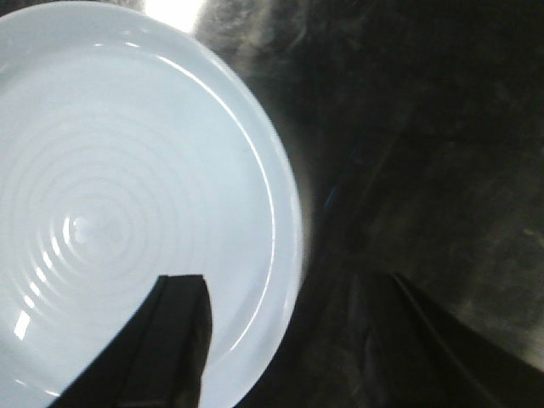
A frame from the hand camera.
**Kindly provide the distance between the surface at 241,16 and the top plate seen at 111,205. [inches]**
4.1

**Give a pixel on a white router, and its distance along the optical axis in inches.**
no white router in view

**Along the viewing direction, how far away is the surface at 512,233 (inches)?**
6.9

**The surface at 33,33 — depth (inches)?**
7.4

